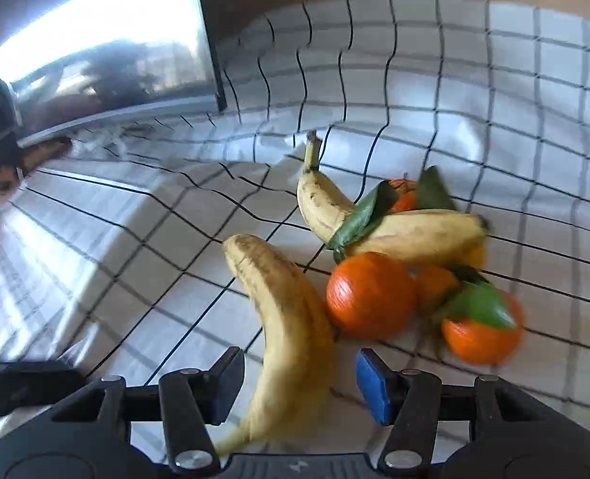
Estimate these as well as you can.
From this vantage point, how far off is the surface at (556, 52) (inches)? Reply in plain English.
The depth of the surface at (556, 52) is 8.6 inches.

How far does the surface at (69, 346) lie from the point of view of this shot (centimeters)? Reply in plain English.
In camera coordinates, the surface at (69, 346) has a depth of 23.7 centimeters.

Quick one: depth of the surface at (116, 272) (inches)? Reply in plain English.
In this image, the depth of the surface at (116, 272) is roughly 10.8 inches.

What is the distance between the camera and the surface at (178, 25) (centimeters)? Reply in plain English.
Measured from the camera, the surface at (178, 25) is 26.4 centimeters away.

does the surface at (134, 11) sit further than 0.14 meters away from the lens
Yes.

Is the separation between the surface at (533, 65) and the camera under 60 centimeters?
Yes.

